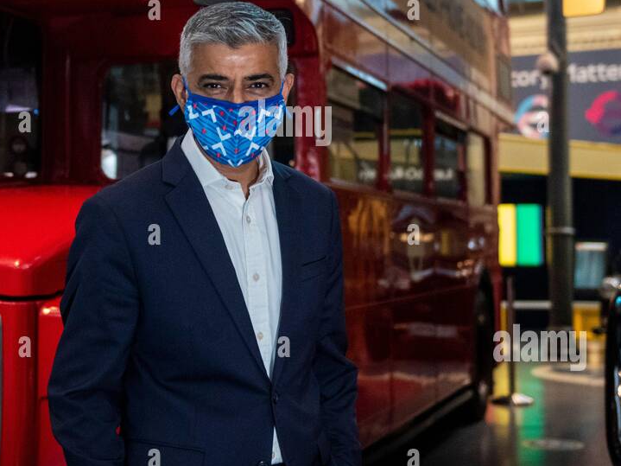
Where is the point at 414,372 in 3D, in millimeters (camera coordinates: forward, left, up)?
(7249, -686, -918)

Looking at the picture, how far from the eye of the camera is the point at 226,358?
2278 millimetres

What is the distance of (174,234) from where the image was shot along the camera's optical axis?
7.60ft

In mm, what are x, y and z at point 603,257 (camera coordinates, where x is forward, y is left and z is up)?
(17663, -4739, -384)

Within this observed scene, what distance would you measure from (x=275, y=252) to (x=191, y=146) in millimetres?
309

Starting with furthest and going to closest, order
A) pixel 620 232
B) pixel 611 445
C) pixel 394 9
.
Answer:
pixel 620 232
pixel 394 9
pixel 611 445

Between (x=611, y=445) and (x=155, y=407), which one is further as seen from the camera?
(x=611, y=445)

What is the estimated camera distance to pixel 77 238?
229 cm

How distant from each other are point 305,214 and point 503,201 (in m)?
16.5

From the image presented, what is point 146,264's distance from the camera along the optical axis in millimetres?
2273

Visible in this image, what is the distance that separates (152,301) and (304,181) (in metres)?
0.52

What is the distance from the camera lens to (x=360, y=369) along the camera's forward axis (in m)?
5.88

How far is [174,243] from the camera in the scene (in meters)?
2.31

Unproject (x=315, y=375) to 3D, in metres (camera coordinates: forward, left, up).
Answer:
(2.57, -0.01, -0.33)

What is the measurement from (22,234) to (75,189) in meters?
0.83

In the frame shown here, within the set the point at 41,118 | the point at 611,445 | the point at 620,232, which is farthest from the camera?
the point at 620,232

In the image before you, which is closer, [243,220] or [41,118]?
[243,220]

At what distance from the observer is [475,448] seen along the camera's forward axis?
334 inches

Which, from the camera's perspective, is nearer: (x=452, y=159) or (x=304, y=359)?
(x=304, y=359)

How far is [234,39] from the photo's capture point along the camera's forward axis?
236cm

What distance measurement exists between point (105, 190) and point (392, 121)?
15.0 feet

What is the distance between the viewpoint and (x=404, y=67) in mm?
7047

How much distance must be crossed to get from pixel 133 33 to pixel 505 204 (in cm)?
1374
